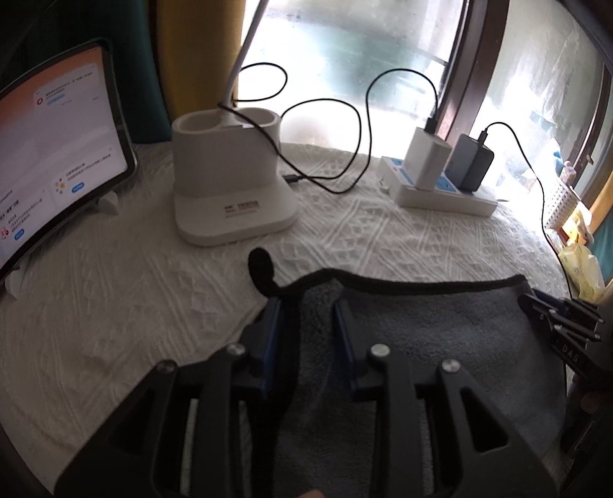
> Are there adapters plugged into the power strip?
Yes, two adapters are plugged into the power strip.
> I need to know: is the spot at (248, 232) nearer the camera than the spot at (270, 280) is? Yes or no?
no
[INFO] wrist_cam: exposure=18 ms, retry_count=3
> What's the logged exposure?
The logged exposure is 18 ms.
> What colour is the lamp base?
The lamp base is white.
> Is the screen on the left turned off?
No, the screen on the left is on.
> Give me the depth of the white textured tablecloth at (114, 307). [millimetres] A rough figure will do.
approximately 113 mm
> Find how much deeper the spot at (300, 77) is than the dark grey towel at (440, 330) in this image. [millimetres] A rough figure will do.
approximately 182 mm
